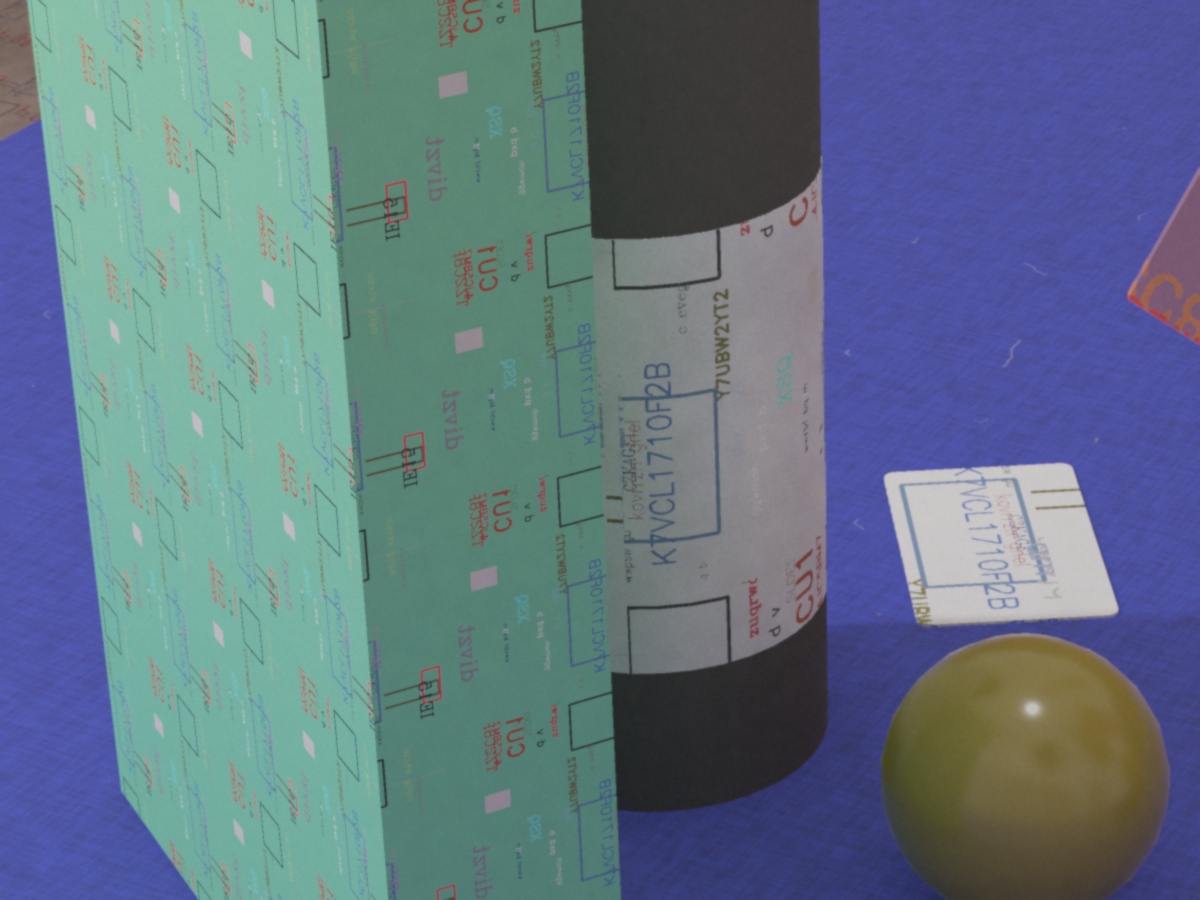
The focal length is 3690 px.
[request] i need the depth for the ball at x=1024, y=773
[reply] 0.823 metres
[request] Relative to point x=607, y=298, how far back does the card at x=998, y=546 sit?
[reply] 0.173 metres
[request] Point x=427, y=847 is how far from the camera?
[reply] 0.744 metres
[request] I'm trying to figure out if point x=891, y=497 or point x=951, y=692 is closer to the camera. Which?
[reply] Point x=951, y=692
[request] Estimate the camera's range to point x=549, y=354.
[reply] 0.708 metres
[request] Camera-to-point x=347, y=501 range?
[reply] 0.707 metres
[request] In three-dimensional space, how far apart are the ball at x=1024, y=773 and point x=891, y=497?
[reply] 0.230 metres
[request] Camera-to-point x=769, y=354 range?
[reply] 0.863 metres
